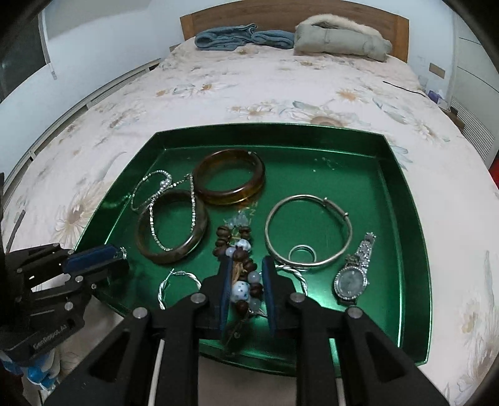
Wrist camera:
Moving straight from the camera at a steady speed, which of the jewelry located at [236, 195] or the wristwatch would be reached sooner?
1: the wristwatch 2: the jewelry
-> 1
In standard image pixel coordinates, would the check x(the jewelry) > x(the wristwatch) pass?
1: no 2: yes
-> 1
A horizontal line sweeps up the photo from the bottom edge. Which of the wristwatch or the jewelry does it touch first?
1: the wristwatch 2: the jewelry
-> 1
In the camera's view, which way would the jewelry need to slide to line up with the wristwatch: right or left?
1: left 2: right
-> 2
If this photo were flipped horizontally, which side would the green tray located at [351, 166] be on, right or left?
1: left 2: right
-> 1
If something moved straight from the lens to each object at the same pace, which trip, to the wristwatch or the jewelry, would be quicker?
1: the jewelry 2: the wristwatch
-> 2
